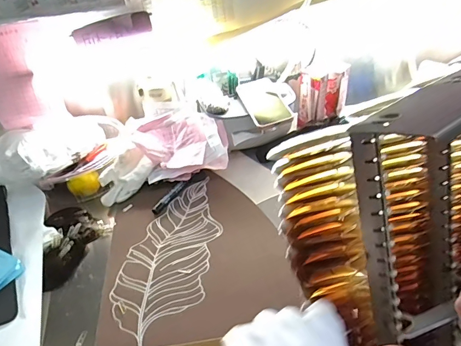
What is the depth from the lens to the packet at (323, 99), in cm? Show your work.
Edges: (317, 65), (317, 123)
Actual span parallel to the image plane: about 13.7 cm
Span in the image = 123 - 65 = 58 px
Focal length: about 390 px
Distance from the camera = focal length * actual span / span in the image = 390 * 13.7 / 58 = 92.1 cm
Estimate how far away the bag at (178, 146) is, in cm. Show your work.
Edges: (139, 148), (224, 129)
Actual span parallel to the image plane: about 18.3 cm
Span in the image = sqrt((224 - 139)^2 + (148 - 129)^2) = 87 px
Distance from the camera = focal length * actual span / span in the image = 390 * 18.3 / 87 = 82.0 cm
